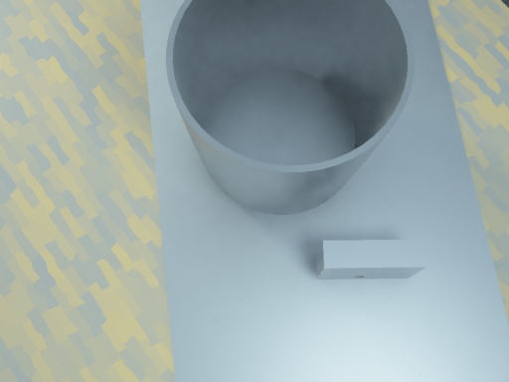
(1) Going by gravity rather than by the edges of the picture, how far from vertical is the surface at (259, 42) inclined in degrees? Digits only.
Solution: 5
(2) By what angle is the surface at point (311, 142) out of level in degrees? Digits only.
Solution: 0
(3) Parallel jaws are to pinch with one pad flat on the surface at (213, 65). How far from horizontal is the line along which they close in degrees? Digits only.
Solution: 5
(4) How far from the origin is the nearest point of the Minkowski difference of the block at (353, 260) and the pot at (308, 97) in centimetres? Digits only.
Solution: 3.6
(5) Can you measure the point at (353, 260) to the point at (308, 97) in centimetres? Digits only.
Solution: 18.3
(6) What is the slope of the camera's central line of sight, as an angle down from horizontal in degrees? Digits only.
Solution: 73
